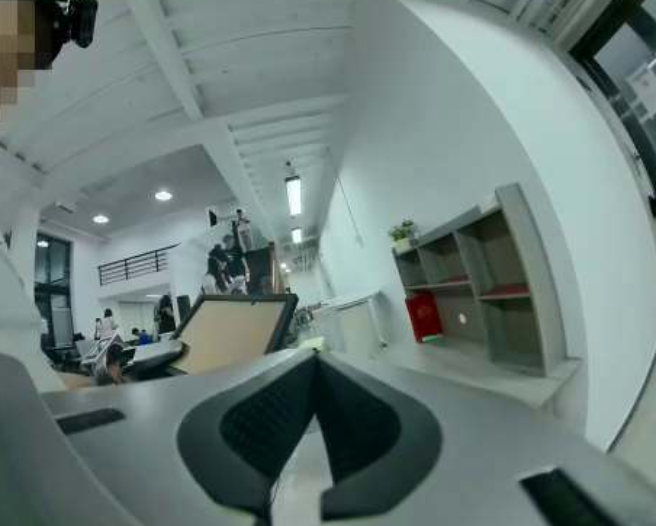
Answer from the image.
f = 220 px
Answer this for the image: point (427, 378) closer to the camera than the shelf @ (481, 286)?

yes

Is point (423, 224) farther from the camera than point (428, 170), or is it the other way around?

It's point (423, 224).

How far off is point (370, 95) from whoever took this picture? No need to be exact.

120 cm, roughly.

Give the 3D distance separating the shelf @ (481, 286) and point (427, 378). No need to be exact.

Roughly 87 cm in a straight line.

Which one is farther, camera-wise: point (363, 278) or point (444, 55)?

It's point (363, 278).

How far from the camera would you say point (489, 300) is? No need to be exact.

Looks like 75 cm.

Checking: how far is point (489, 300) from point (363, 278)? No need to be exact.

That's roughly 178 cm.

